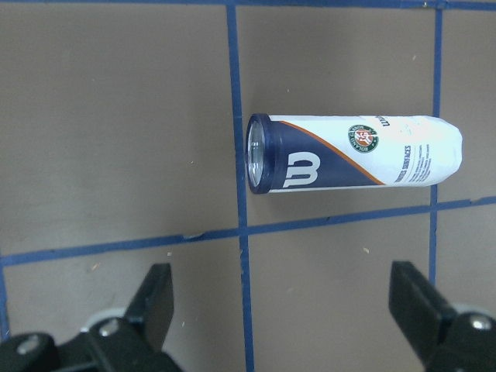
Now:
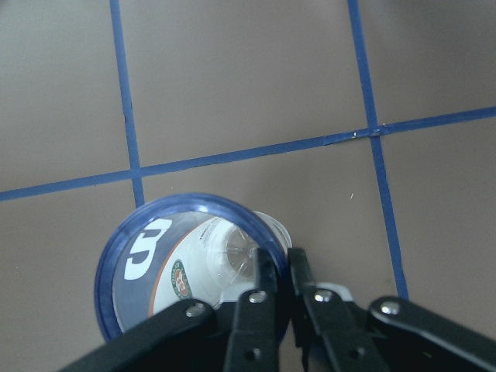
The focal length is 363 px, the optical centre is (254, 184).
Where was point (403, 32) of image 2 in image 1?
out of view
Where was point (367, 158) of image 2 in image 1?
[429, 28]
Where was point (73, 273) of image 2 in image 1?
[156, 94]
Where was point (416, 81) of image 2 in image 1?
out of view
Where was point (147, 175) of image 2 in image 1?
[240, 5]
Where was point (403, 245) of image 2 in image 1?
[441, 106]
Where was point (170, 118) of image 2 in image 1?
out of view
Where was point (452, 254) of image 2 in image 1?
[472, 118]
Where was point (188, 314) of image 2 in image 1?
on the gripper
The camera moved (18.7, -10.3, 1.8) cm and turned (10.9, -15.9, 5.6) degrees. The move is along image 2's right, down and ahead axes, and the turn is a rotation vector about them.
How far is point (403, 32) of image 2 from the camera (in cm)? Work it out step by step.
Match in image 1: out of view, so can't triangulate
Depth by eye ≈ 36.9 cm
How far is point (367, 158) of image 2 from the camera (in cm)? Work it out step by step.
Match in image 1: (429, 28)
Lens distortion: small
Without the rotation = (429, 28) rotated by (-10.9, 15.9, -5.6) degrees = (540, 61)
Disparity in x = 540 - 367 = 173 px
Pixels from centre = 540 - 254 = 286 px
Depth = (focal length · move right - pixels from centre · move ahead) / disparity = (363 · 18.7 - 286 · 1.8) / 173 = (6788.1 - 514.8) / 173 = 6273.3 / 173 = 36.3 cm
